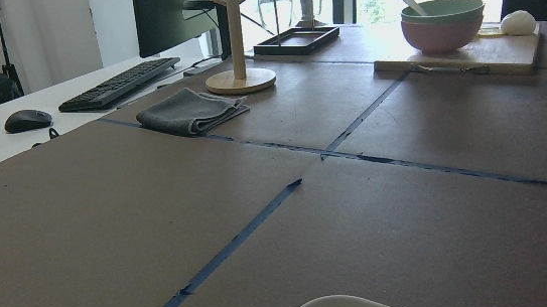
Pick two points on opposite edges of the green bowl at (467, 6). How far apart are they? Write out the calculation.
Real size ≈ 13.3 cm
Edge pixels: (401, 17), (484, 5)
Apparent size = √((484 − 401)² + (17 − 5)²) = 84 px
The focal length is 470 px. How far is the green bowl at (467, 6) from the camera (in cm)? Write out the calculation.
Distance = focal length × real size / apparent size = 470 × 13.3 / 84 = 74.4 cm
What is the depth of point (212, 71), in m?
0.936
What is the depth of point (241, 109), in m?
0.700
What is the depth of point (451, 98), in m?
0.641
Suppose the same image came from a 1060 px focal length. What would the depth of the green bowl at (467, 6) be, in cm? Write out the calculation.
Distance = focal length × real size / apparent size = 1060 × 13.3 / 84 = 167.8 cm
